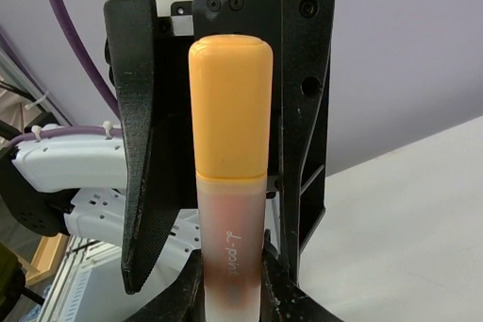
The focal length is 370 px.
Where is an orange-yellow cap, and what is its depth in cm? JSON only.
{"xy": [229, 65], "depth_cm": 9.5}
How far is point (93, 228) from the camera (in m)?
0.44
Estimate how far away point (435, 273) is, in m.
0.47
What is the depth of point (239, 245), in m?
0.13
